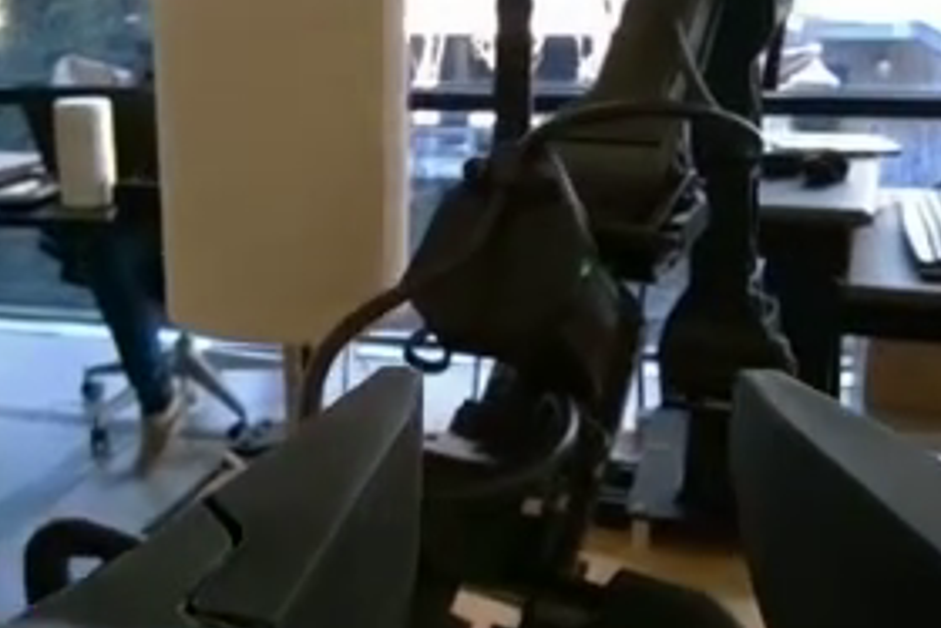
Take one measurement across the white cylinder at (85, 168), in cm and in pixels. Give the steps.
Real size ≈ 21.7 cm
Edge pixels: (85, 99), (85, 206)
Size in pixels = 206 − 99 = 107 px
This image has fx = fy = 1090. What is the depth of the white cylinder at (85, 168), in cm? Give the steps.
Depth = focal length × real size / size in pixels = 1090 × 21.7 / 107 = 221.1 cm
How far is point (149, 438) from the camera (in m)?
3.023
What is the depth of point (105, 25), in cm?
361.8
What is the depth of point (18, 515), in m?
2.591
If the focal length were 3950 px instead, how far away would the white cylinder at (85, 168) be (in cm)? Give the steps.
Depth = focal length × real size / size in pixels = 3950 × 21.7 / 107 = 801.1 cm
